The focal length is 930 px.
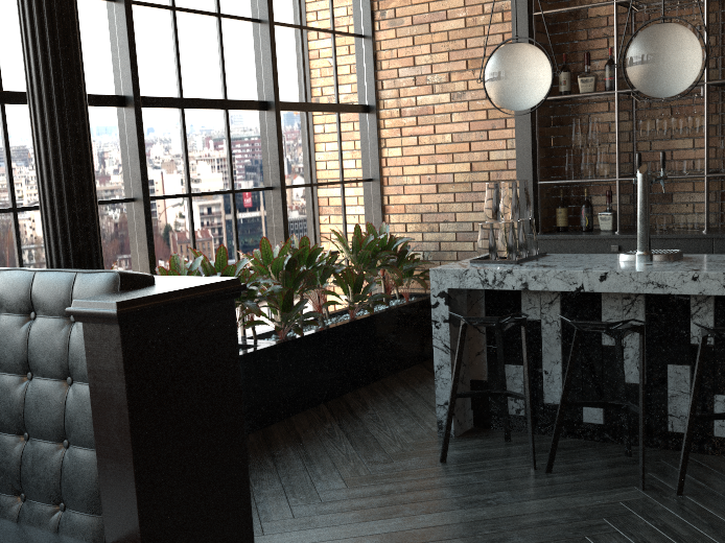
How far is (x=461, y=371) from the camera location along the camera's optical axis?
16.1 ft

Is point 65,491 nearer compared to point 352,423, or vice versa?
point 65,491

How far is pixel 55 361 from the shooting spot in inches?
101

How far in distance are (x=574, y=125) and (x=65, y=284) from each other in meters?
4.62

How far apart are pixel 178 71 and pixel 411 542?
3.19 meters

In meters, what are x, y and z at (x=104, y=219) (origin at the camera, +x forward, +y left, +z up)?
(5.01, 1.39, 0.28)

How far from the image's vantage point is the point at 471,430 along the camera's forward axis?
4.97 metres

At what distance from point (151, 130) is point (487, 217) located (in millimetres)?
1963

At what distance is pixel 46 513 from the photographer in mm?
2542

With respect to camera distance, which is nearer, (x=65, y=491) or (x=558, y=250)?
(x=65, y=491)

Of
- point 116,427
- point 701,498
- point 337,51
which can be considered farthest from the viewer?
point 337,51

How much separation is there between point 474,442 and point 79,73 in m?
2.69

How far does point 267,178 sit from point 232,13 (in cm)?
106

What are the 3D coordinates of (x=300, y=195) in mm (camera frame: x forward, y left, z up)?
(6456, 432, 524)

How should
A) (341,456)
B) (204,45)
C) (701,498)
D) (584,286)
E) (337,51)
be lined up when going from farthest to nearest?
(337,51), (204,45), (341,456), (584,286), (701,498)

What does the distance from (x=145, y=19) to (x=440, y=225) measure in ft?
8.84

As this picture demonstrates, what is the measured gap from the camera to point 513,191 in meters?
4.87

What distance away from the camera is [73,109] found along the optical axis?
3205 millimetres

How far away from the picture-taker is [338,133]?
22.4 feet

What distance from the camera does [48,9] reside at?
10.3ft

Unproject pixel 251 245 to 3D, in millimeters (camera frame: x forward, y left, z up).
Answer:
(6025, 723, 165)

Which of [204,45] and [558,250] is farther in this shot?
[558,250]

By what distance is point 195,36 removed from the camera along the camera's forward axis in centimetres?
559
